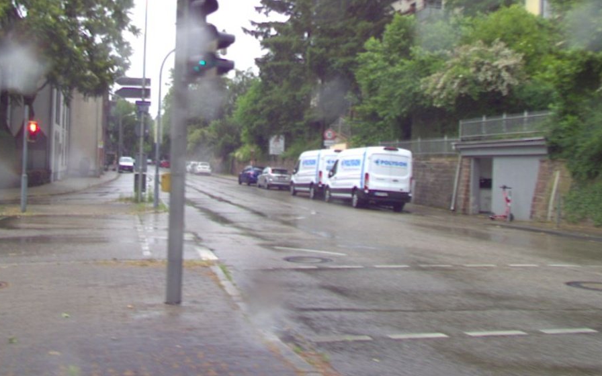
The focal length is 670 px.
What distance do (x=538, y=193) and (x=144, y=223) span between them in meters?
13.5

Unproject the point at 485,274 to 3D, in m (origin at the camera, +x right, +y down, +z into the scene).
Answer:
(2.51, 1.17, 9.93)

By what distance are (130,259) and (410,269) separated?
4353 millimetres

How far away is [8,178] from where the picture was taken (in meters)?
31.1

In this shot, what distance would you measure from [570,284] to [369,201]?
18098 millimetres

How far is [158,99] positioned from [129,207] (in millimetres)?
5445

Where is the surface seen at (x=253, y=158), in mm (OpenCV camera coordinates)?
(-4846, -2910, 67119)

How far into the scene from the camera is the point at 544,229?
20.8 m

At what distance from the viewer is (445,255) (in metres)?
12.2

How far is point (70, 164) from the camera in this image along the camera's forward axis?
5328cm

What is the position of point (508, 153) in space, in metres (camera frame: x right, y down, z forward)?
(7.28, -1.23, 25.35)

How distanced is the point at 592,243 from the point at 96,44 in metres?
22.8

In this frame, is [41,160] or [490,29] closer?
[490,29]

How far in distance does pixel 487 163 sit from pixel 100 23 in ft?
58.8

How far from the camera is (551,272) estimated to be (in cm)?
1029

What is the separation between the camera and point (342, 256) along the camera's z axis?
39.0 feet

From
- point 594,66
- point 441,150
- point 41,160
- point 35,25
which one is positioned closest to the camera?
point 594,66

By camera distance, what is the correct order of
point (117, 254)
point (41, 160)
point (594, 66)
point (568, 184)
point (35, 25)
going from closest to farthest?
1. point (117, 254)
2. point (594, 66)
3. point (568, 184)
4. point (35, 25)
5. point (41, 160)

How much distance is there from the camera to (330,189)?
3142 centimetres

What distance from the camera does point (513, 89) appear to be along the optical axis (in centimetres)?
2967

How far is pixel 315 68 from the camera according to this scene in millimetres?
45004

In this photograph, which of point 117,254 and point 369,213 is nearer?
point 117,254

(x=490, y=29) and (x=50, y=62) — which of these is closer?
(x=50, y=62)
